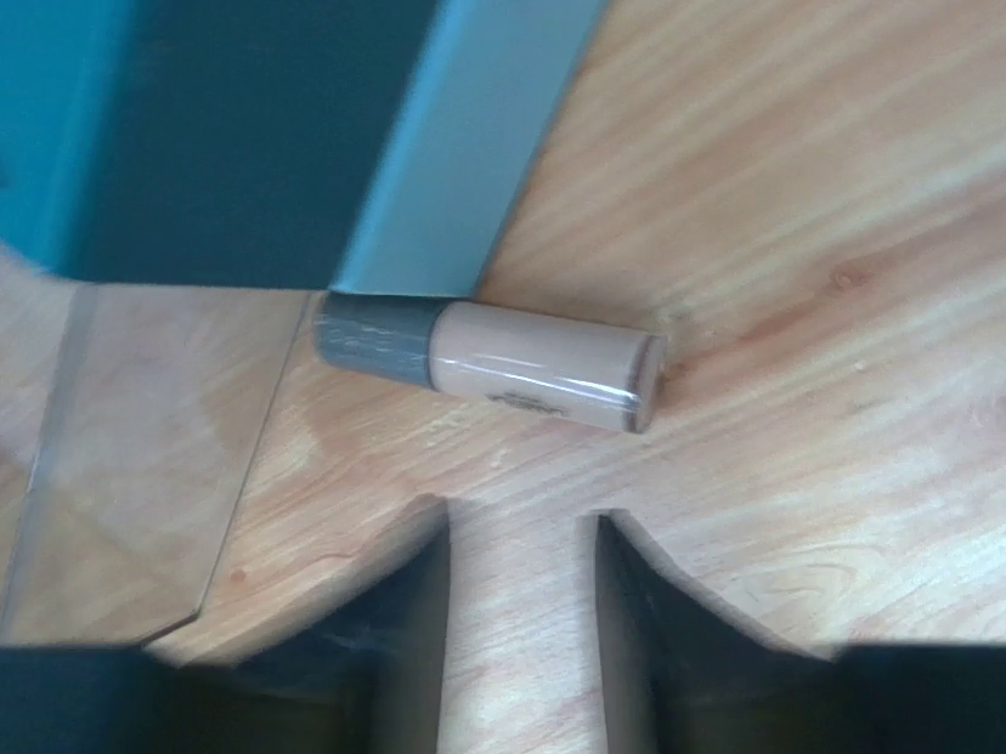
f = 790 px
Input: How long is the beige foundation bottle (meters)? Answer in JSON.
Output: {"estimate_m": 0.115}
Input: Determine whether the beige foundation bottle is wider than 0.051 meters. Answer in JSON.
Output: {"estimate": false}
